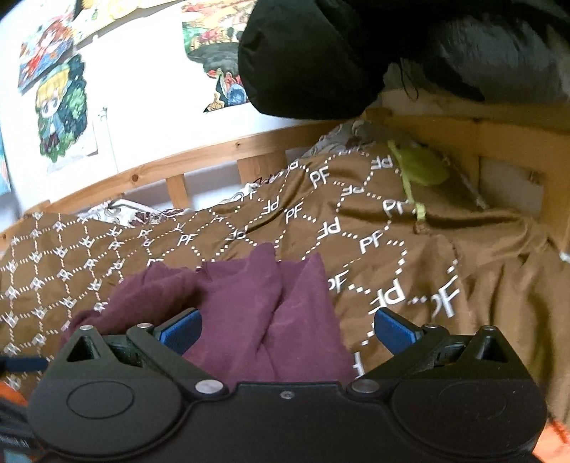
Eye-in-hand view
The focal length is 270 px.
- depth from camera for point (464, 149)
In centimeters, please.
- about 34.0 cm
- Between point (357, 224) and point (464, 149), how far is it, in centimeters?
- about 22.9 cm
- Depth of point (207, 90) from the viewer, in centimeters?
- about 59.8 cm
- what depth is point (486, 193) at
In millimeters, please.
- about 330 mm
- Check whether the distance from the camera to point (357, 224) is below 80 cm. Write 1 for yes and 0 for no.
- 1
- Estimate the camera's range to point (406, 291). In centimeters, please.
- about 21.0 cm
